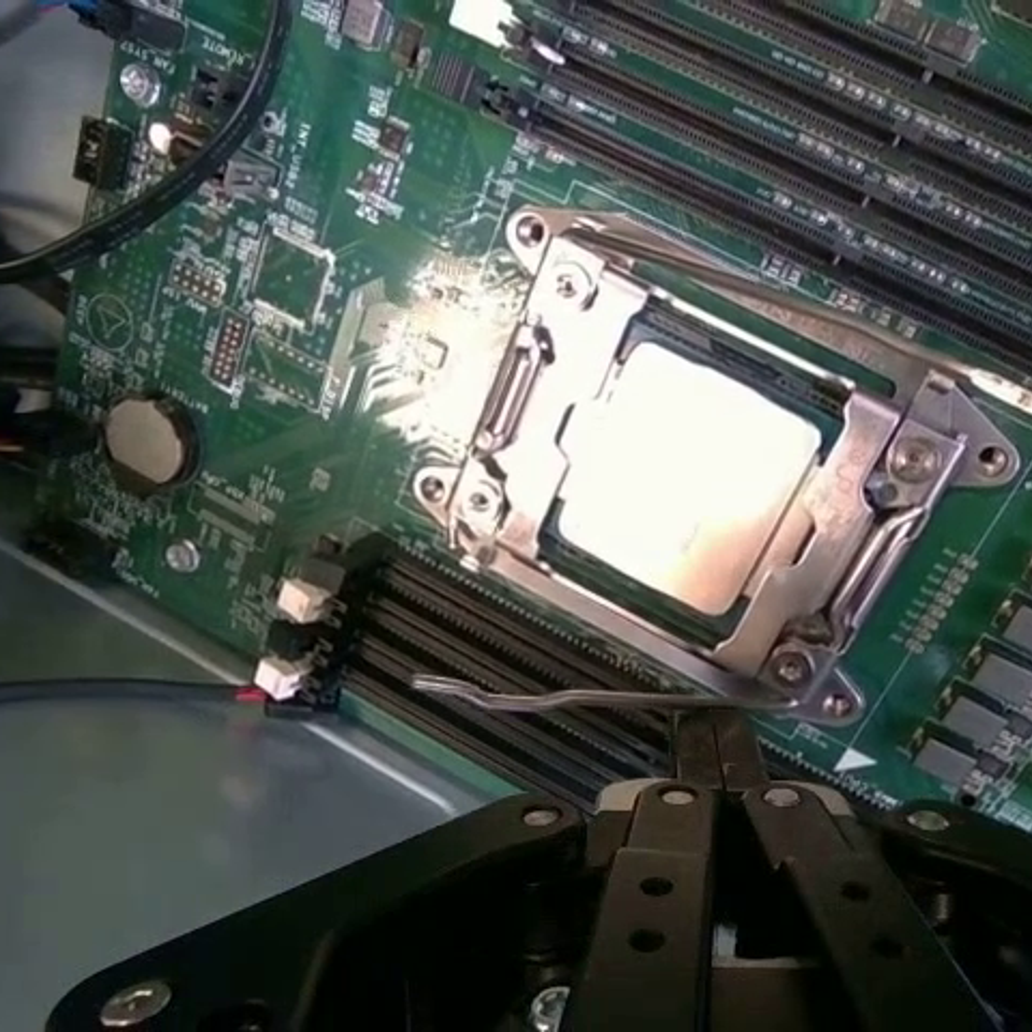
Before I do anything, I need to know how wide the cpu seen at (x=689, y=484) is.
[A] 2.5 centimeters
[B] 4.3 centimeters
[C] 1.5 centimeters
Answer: [B] 4.3 centimeters
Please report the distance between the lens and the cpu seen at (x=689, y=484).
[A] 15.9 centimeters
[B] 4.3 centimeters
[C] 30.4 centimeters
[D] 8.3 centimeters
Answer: [A] 15.9 centimeters
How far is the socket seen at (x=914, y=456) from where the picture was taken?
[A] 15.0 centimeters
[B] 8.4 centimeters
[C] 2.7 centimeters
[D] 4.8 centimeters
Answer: [A] 15.0 centimeters
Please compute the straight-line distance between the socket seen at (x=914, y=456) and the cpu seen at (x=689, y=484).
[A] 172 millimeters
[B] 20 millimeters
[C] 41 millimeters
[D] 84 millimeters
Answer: [C] 41 millimeters
